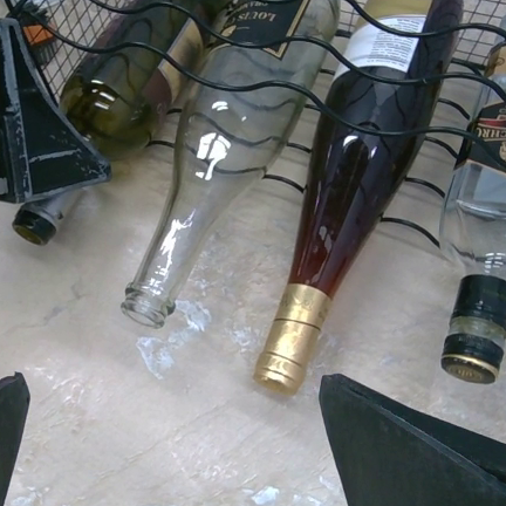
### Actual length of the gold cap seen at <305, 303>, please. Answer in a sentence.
A ruler laid along the gold cap seen at <305, 303> would read about 6.5 centimetres.

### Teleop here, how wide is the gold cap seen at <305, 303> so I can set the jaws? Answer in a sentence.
The width across the gold cap seen at <305, 303> works out to 2.7 centimetres.

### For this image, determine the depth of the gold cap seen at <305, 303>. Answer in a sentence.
The distance from the camera to the gold cap seen at <305, 303> comes out to 30.6 centimetres.

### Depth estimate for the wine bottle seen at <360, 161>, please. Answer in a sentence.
The photo places the wine bottle seen at <360, 161> at a depth of 32.6 centimetres.

